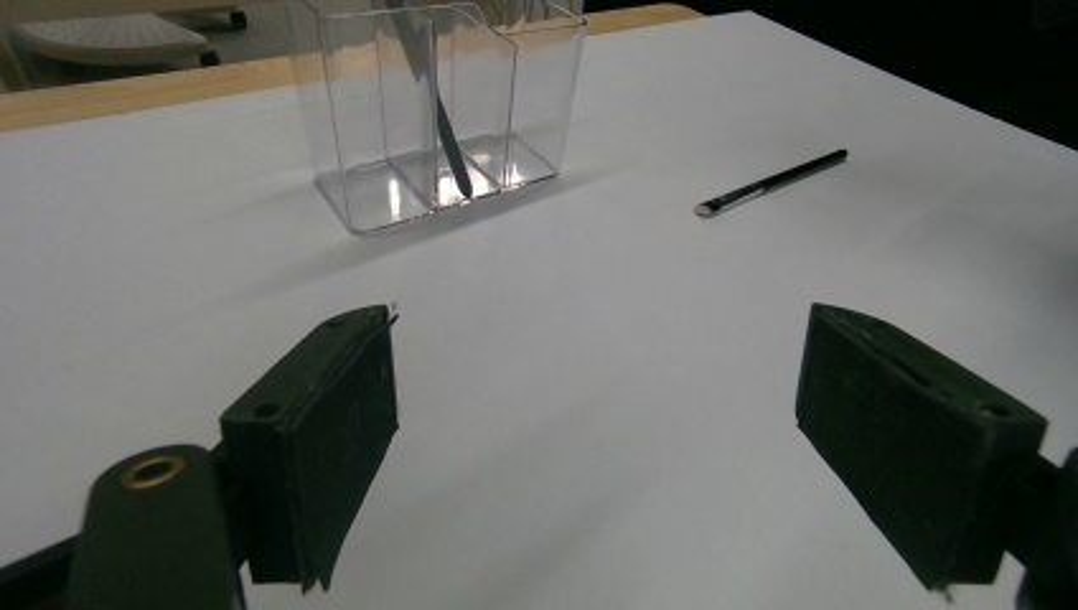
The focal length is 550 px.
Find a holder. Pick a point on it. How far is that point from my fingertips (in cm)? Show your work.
Where the fingertips would meet: pixel (586, 341), depth ≈ 11.4 cm
Holder: pixel (436, 82), depth ≈ 23.4 cm
Ahead = object depth - fingertip depth = 23.4 - 11.4 = 12.0 cm
Right of the fingertips ≈ -5.4 cm
Down from the fingertips ≈ -10.2 cm
Total distance = sqrt(ahead^2 + right^2 + down^2) = sqrt(12.0^2 + (-5.4)^2 + (-10.2)^2) = 16.6 cm
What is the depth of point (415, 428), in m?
0.197
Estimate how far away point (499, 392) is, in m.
0.212
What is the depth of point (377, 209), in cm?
26.2
